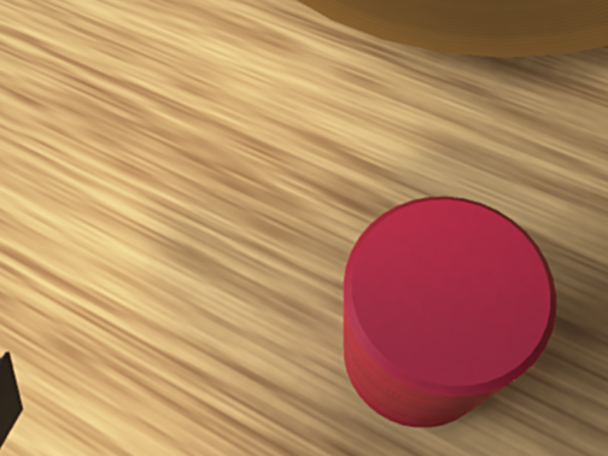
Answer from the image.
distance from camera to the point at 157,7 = 0.201 metres.
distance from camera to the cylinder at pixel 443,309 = 0.104 metres.
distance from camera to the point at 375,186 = 0.171 metres.
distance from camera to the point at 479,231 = 0.109 metres.
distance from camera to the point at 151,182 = 0.176 metres.
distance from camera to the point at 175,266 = 0.165 metres.
